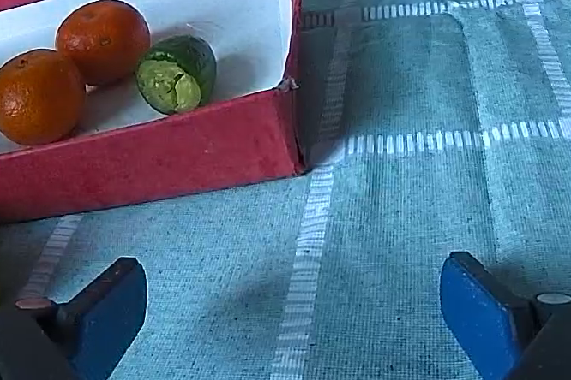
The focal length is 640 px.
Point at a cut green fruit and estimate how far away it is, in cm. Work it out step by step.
Location: (174, 77)
Endpoints: (141, 92), (214, 57)
Apparent span = sqrt((214 - 141)**2 + (92 - 57)**2) = 81 px
Real span ~ 3.3 cm
Distance from the camera = focal length * real span / apparent span = 640 * 3.3 / 81 = 26.1 cm
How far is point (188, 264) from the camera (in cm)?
19.1
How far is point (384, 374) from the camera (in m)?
0.145
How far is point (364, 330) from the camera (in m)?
0.158
